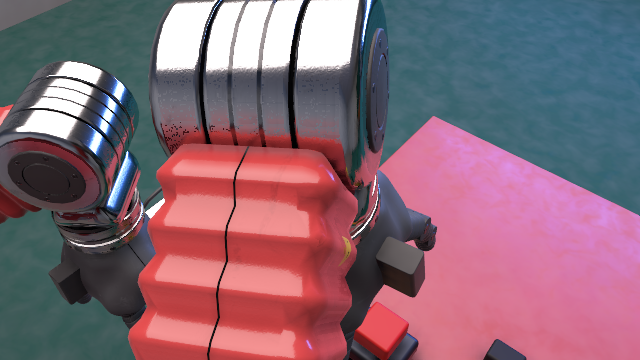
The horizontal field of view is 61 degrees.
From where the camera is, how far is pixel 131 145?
113.7cm

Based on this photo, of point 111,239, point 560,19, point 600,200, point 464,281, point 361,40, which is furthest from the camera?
point 560,19

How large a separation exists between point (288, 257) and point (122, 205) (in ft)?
0.792

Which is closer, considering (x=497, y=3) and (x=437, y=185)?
(x=437, y=185)

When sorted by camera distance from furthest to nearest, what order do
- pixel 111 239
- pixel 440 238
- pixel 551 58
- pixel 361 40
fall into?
1. pixel 551 58
2. pixel 440 238
3. pixel 111 239
4. pixel 361 40

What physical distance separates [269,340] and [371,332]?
64.7cm

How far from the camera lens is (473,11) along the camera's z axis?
1551 millimetres

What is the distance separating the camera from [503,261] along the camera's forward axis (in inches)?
37.43

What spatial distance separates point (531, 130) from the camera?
1.202m

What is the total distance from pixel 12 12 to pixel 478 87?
2.413 metres

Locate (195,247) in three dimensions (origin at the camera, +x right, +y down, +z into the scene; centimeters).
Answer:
(-3.8, 2.0, 16.5)

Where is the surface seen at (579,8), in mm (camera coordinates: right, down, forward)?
(750, -496, 1578)

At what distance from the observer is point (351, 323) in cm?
28.2

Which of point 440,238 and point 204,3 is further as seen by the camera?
point 440,238

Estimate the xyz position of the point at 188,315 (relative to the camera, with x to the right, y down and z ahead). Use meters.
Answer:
(-0.039, 0.040, 0.162)

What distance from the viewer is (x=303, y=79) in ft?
0.534

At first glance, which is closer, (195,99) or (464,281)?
(195,99)

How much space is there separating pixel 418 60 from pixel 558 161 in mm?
434

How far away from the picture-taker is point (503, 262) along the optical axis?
3.114ft

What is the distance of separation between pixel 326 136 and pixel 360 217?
6.3cm

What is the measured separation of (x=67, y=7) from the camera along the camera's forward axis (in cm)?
151.1

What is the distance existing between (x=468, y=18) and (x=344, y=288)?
1.476 metres

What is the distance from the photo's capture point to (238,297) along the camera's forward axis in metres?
0.157
